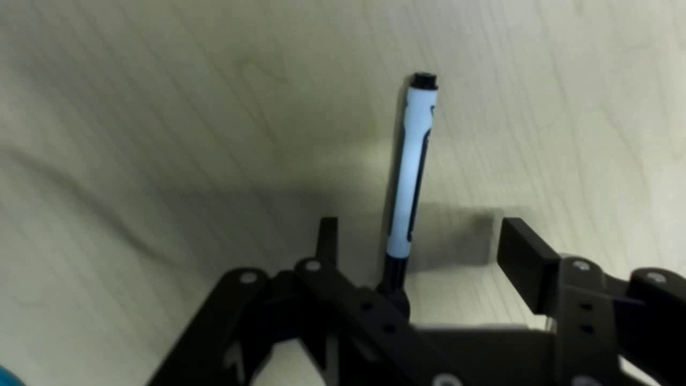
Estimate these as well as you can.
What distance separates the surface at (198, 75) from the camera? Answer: approximately 138 mm
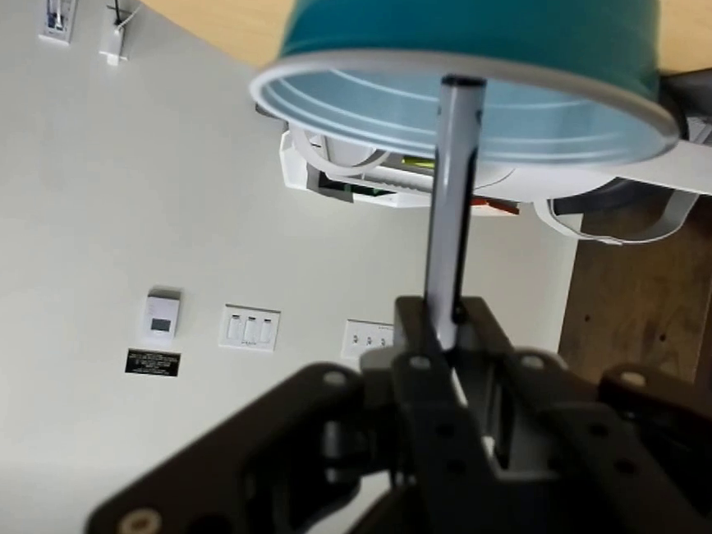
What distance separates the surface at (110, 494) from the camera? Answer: approximately 1789 mm
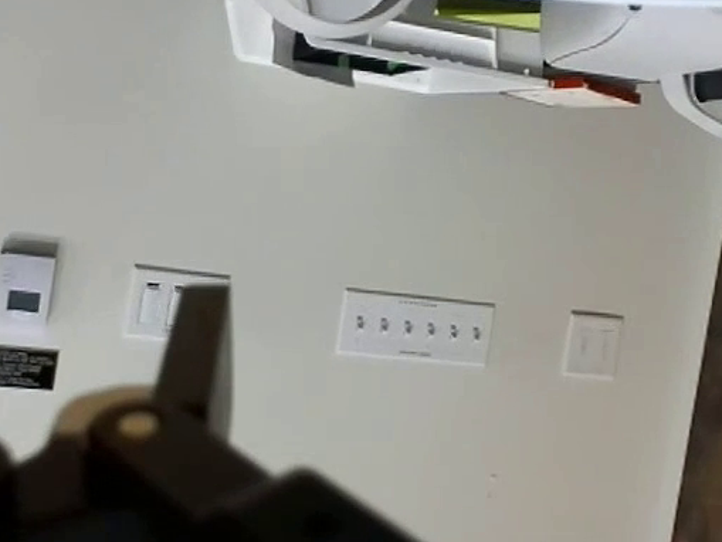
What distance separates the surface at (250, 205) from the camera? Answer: approximately 1878 mm
